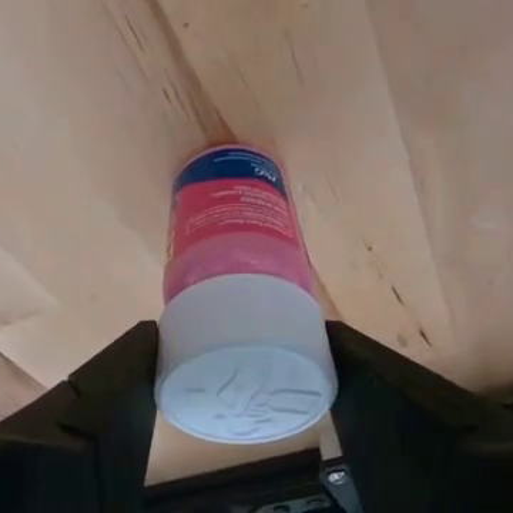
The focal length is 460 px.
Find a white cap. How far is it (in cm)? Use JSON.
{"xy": [248, 384], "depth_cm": 8.7}
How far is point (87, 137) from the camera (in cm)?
13.6
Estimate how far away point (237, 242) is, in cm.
10.1
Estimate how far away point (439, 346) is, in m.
0.192
